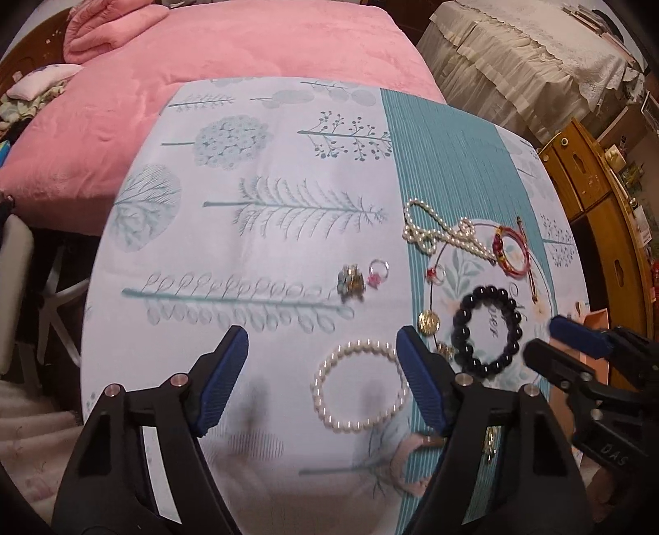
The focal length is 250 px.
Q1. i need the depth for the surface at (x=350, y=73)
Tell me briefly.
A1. Seen from the camera, the surface at (x=350, y=73) lies at a depth of 53.3 cm.

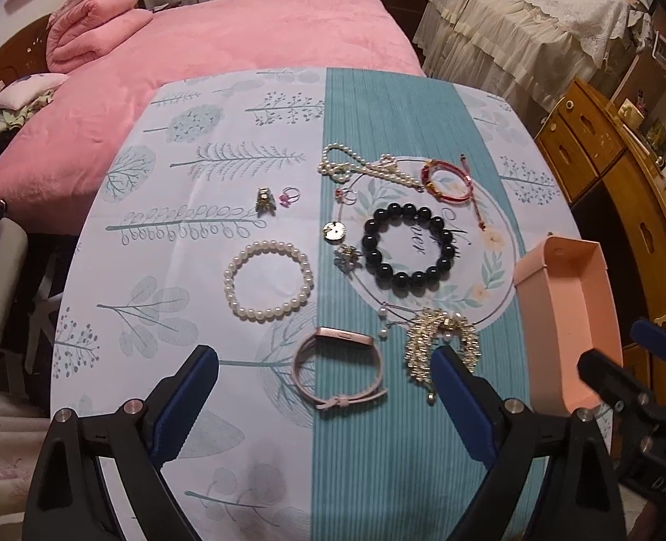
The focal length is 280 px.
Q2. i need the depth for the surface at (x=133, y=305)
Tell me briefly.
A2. Seen from the camera, the surface at (x=133, y=305) lies at a depth of 21.5 cm.

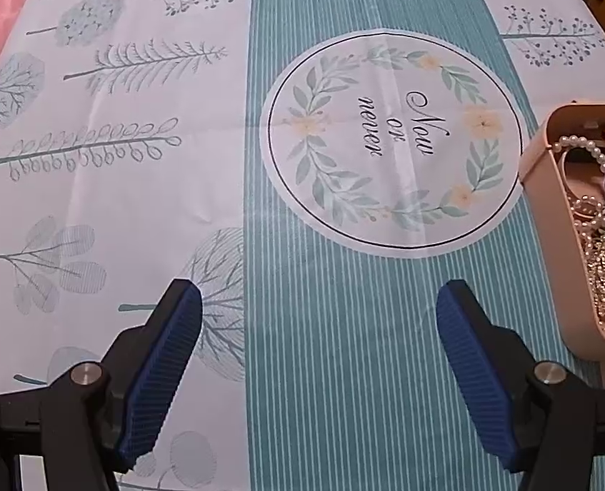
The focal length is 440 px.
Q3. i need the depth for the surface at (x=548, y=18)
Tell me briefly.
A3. Seen from the camera, the surface at (x=548, y=18) lies at a depth of 35.1 cm.

